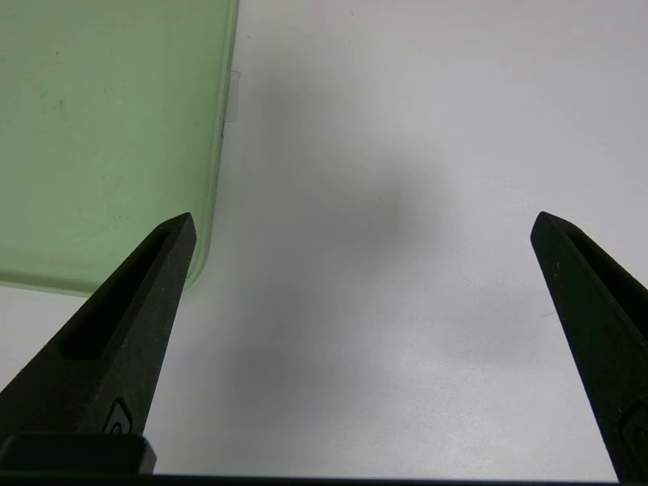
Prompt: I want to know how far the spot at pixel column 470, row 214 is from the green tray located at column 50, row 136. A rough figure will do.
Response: 26 cm

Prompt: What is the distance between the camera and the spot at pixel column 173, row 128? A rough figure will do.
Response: 26 cm

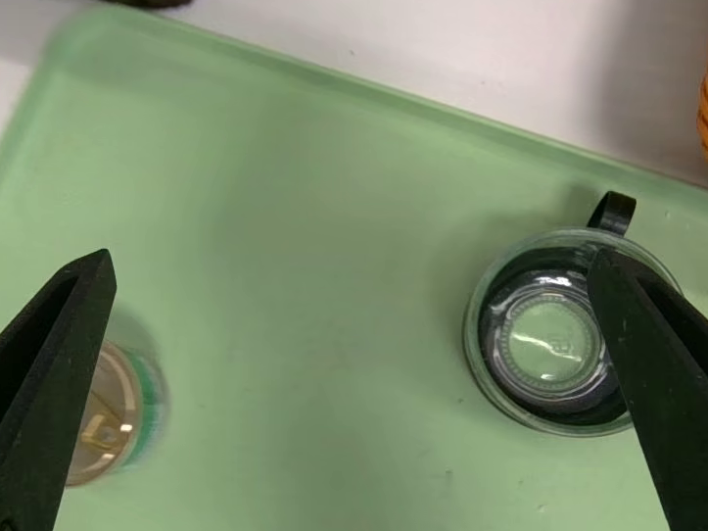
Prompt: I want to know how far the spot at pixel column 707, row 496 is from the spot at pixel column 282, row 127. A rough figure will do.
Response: 26 cm

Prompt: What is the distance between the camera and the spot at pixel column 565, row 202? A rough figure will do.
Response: 29 cm

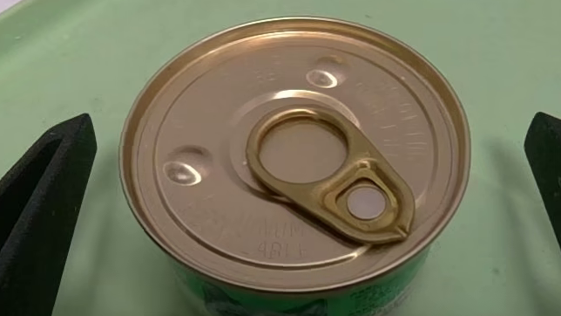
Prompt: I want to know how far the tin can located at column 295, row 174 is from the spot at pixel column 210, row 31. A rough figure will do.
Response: 9 cm

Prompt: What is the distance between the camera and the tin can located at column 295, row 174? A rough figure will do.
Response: 10 cm

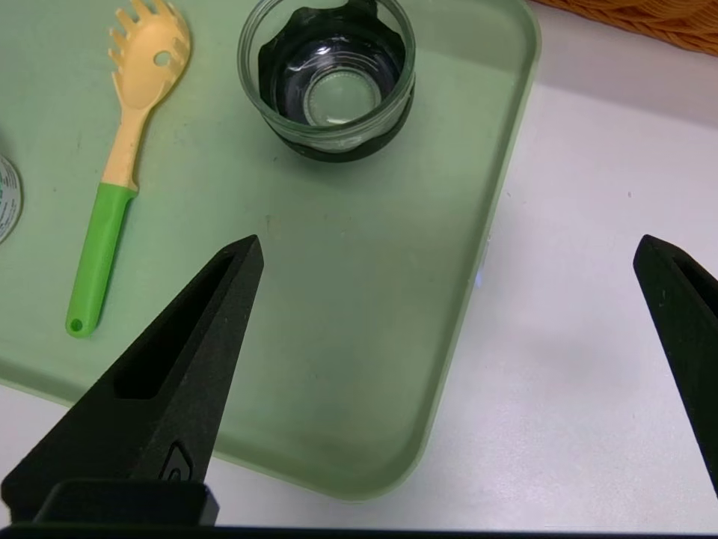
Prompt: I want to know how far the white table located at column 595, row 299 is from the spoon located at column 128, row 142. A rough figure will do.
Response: 25 cm

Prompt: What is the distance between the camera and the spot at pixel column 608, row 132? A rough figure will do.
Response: 24 cm

